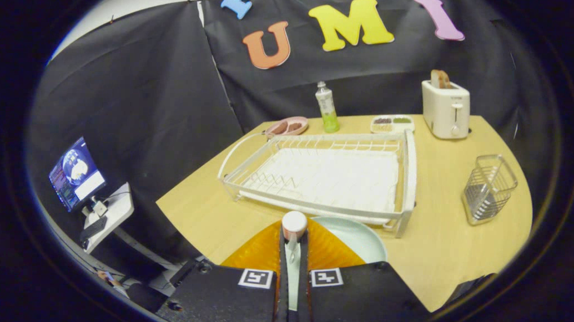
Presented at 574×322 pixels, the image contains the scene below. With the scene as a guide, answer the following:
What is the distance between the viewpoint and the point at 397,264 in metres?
0.17

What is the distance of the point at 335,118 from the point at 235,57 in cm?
77.1

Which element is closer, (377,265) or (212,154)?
(377,265)

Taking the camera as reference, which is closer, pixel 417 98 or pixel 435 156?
pixel 435 156

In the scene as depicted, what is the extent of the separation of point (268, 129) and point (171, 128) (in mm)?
547

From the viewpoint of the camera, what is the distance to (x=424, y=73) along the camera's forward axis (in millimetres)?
465

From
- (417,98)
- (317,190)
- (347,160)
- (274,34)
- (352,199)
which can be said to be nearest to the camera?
(352,199)

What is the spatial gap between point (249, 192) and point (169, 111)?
0.79 m

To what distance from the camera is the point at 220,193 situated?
472 millimetres

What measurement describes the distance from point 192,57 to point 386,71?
3.425ft

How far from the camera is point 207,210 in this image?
16.03 inches

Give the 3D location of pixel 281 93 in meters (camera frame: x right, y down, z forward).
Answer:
(-0.035, -0.420, 0.906)

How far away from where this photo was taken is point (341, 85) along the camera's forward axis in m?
0.71

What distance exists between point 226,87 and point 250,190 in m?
0.93

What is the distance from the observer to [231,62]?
2.915 feet

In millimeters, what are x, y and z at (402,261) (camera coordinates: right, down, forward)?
(161, 171, 172)

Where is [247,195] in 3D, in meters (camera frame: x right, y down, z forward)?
(-0.088, 0.089, 0.388)

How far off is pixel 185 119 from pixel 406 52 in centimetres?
115.2

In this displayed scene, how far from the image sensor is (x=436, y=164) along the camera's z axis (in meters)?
0.33

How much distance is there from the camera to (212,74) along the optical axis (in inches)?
35.73

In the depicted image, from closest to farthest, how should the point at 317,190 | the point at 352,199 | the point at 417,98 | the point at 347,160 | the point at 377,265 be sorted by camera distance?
1. the point at 377,265
2. the point at 352,199
3. the point at 317,190
4. the point at 347,160
5. the point at 417,98

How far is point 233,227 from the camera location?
336 mm

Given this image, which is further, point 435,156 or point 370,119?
point 370,119
